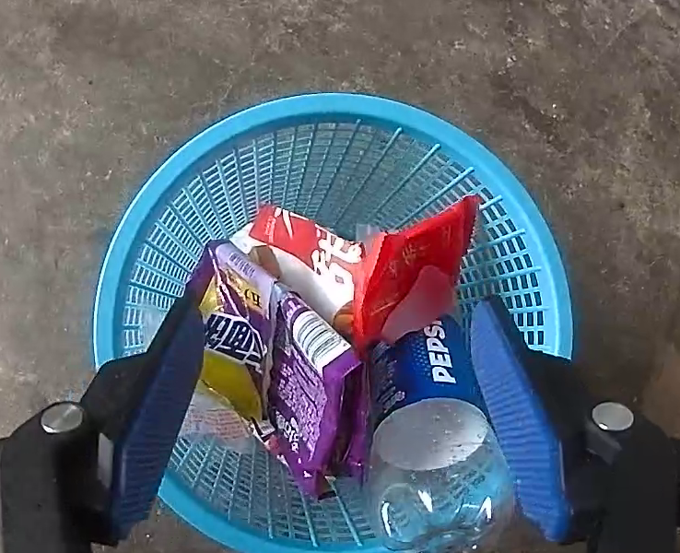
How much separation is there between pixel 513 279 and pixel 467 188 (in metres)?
0.07

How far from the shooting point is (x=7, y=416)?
1.440 feet

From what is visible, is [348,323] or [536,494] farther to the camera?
[348,323]

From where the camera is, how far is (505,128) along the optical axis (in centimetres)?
54.7

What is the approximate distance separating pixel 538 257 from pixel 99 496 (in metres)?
0.28

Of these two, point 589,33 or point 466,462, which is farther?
point 589,33

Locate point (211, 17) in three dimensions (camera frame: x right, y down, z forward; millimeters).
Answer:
(-127, -249, 500)

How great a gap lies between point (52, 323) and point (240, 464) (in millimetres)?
231

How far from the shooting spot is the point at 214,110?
49.4 cm

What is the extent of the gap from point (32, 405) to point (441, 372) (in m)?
0.36

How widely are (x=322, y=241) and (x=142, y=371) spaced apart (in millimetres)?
256

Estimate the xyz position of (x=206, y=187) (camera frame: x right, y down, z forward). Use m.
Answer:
(-0.075, -0.049, 0.309)

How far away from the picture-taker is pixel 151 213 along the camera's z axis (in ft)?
0.89

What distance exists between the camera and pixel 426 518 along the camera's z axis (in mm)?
289

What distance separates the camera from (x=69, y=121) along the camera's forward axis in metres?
0.47

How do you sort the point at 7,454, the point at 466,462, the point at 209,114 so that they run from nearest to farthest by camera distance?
the point at 7,454 < the point at 466,462 < the point at 209,114

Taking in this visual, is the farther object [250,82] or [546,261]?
[250,82]

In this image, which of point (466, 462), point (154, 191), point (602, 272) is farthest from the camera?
point (602, 272)

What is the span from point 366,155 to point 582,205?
32.7 cm

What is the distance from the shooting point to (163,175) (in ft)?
0.88

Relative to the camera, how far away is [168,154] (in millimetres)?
482

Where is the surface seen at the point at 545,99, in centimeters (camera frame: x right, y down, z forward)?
(22.2, -18.4, 56.0)

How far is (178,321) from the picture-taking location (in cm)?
11.4
